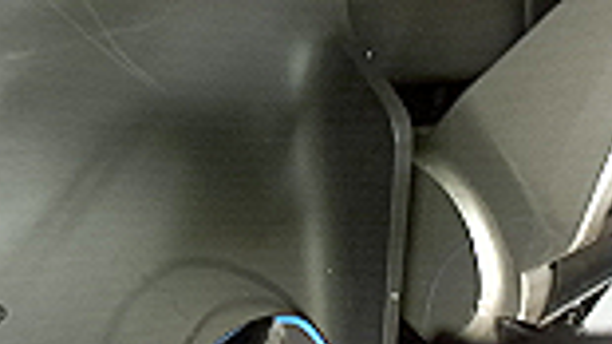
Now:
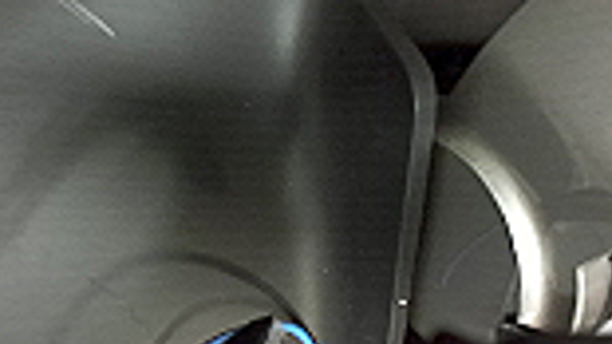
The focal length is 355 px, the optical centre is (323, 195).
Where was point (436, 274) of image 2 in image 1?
[421, 275]
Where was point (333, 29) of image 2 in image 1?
[330, 77]
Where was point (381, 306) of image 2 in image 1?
[377, 302]
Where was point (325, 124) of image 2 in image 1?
[326, 151]
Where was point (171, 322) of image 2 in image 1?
[203, 313]
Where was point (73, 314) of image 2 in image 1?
[129, 305]
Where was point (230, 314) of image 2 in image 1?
[251, 310]
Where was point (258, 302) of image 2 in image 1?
[272, 301]
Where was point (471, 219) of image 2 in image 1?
[445, 229]
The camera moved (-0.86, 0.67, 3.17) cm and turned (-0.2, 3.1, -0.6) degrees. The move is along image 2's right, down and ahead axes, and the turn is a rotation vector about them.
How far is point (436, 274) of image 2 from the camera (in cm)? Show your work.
Same point in image 1: (421, 275)
Lens distortion: small
Without the rotation = (421, 275) rotated by (0.2, -3.1, 0.6) degrees = (400, 274)
Shift in x = 400 - 436 = -36 px
Pixels from centre = 400 - 323 = 77 px
Depth = (focal length * move right - pixels from centre * move ahead) / shift = (355 * (-0.86) - 77 * 3.17) / (-36) = (-305.3 - 244.09) / (-36) = -549.39 / (-36) = 15.3 cm
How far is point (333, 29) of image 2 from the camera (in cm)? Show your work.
Same point in image 1: (330, 77)
Lens distortion: small
Without the rotation = (330, 77) rotated by (0.2, -3.1, 0.6) degrees = (312, 76)
Shift in y = 76 - 29 = 47 px
Pixels from centre = 76 - 195 = -119 px
Depth = (focal length * move down - pixels from centre * move ahead) / shift = (355 * 0.67 - (-119) * 3.17) / 47 = (237.85 - (-377.23)) / 47 = 615.08 / 47 = 13.1 cm
